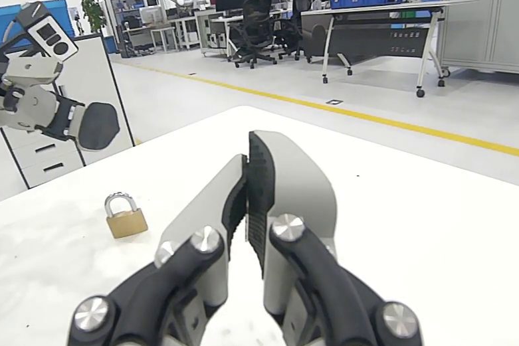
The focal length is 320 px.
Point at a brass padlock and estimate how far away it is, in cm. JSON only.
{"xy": [125, 223], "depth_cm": 41.2}
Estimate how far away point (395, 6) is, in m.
2.565
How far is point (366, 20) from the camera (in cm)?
284.5
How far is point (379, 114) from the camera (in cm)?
233.6
